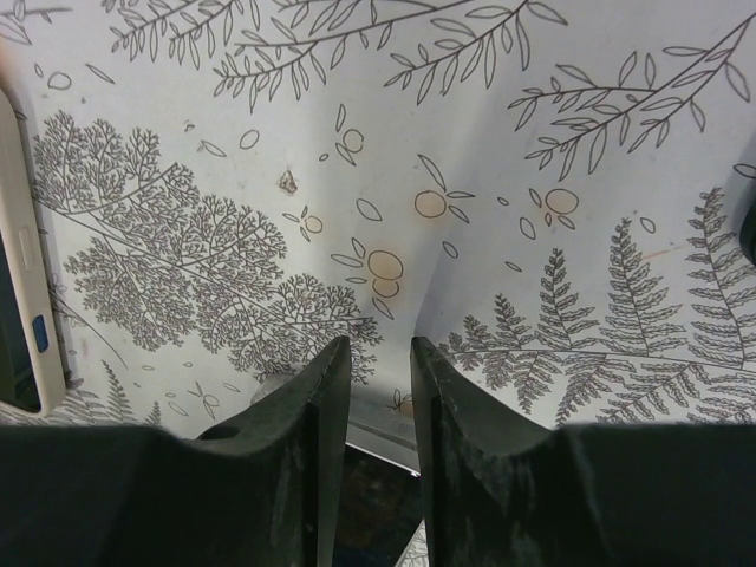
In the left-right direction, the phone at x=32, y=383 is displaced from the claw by 0.147 metres to the left.
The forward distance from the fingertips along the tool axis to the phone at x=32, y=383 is 0.014 metres.
